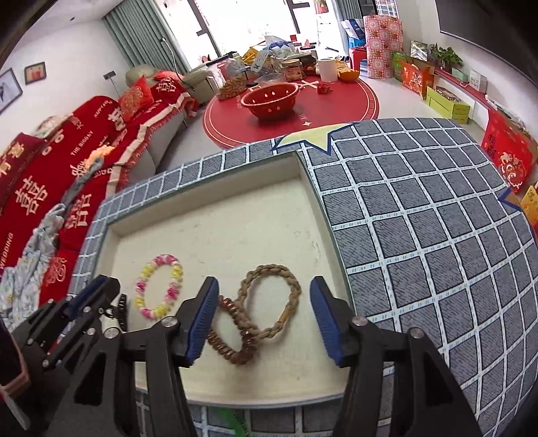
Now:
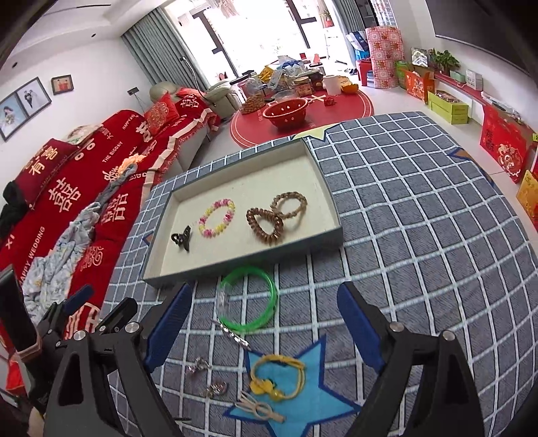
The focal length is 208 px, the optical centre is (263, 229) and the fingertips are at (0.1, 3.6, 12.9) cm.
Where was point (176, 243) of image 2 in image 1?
[107, 317]
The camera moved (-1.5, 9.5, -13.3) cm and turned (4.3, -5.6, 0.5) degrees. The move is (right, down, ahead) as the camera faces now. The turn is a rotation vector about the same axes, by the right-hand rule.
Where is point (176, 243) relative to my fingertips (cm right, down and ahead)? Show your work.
Match in image 1: (107, 317)
Lens distortion: too large to triangulate
Depth by eye ≈ 31.8 cm
Right of the camera ≈ -14.3 cm
Down from the camera ≈ 2.3 cm
From the fingertips = (right, down, depth) - fingertips = (-14.3, 2.3, 31.8) - (0.1, 3.6, 12.9) = (-14.4, -1.3, 18.9) cm
Between the fingers? no
